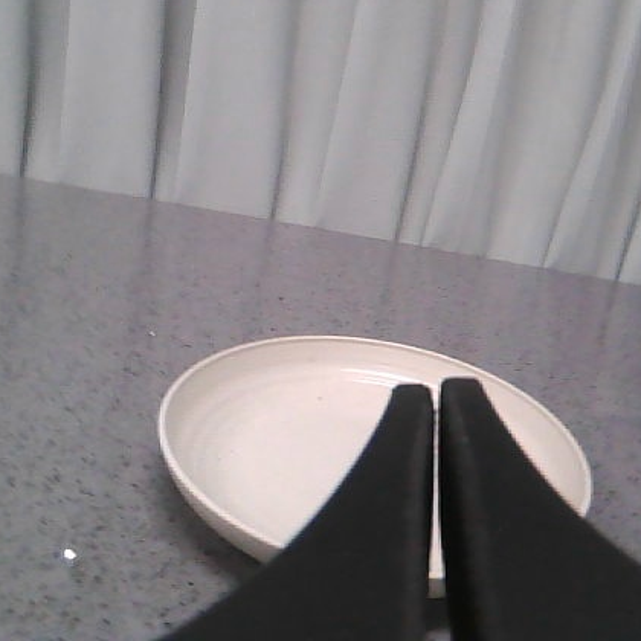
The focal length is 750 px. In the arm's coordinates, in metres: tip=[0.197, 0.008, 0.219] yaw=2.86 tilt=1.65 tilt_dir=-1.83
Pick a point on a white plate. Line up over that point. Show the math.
White plate: at (269, 420)
Going straight down, the gripper lands: below the image
Error right in the image ~ -0.052 m
Error up in the image ~ 0.226 m
Image right, in the arm's axes = (cos(yaw), sin(yaw)) = (cos(2.86), sin(2.86)) = (-0.961, 0.278)
Image up, in the arm's axes = (-sin(yaw), cos(yaw)) = (-0.278, -0.961)
Move = error right * image right + error up * image up = -0.052 * (-0.961, 0.278) + 0.226 * (-0.278, -0.961) = (-0.013, -0.232) m
Goal = tip + move = (0.197, 0.008) + (-0.013, -0.232) = (0.184, -0.224) m
Distance to move = sqrt((-0.013)**2 + (-0.232)**2) = 0.232 m
Lined up before the move (within 0.02 m)? 0.232 >= 0.02, so no
